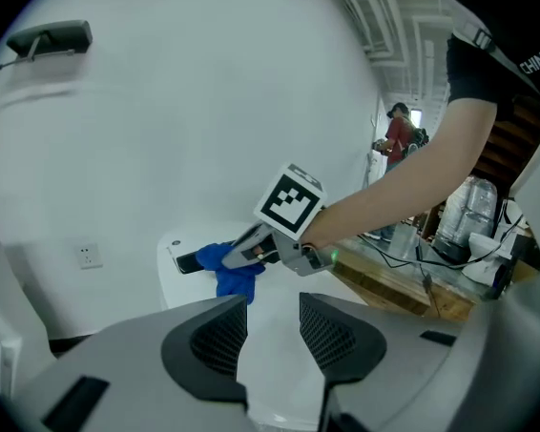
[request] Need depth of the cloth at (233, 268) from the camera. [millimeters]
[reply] 238 millimeters
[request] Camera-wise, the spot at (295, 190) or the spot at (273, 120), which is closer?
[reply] the spot at (295, 190)
